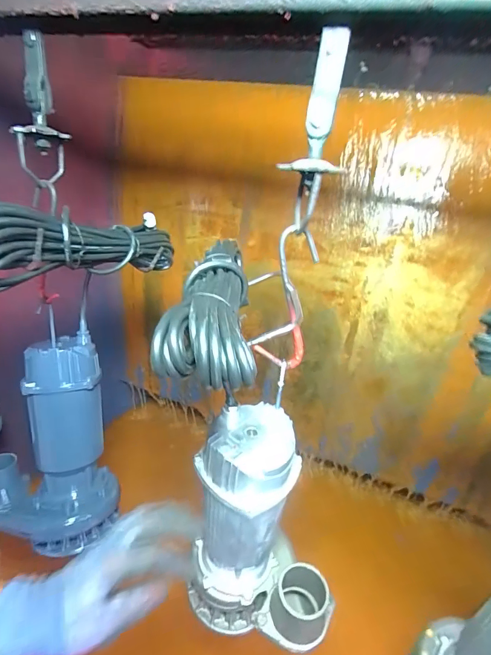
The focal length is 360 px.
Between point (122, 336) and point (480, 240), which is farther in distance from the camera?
point (122, 336)

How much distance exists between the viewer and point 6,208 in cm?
39.3

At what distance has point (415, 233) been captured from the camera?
1058mm

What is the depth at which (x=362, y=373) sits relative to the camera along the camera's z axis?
4.051 ft

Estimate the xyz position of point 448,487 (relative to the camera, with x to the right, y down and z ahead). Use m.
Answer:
(0.704, 0.553, 1.256)

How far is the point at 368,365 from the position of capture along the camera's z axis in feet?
3.962

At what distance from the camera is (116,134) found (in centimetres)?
128.6

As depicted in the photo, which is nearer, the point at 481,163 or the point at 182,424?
the point at 481,163

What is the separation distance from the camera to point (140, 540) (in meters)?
0.363

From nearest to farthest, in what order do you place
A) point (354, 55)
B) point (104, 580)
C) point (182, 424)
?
point (104, 580)
point (354, 55)
point (182, 424)

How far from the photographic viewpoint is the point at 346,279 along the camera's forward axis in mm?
1152

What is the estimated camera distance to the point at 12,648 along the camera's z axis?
1.019 feet

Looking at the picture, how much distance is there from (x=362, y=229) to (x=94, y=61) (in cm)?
87.7

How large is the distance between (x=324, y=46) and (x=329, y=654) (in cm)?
127.7

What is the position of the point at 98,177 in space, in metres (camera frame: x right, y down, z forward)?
(-0.528, -0.539, 1.300)

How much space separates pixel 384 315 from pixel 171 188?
842mm

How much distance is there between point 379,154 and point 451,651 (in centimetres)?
111.0

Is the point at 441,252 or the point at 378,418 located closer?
the point at 441,252

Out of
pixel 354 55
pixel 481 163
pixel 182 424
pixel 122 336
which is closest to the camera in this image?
pixel 481 163

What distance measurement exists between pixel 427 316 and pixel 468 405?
0.329 metres

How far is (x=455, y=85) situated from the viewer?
106.3 centimetres

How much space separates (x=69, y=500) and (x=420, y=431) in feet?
3.584

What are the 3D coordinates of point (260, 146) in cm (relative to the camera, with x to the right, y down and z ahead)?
(5.3, -62.2, 124.9)
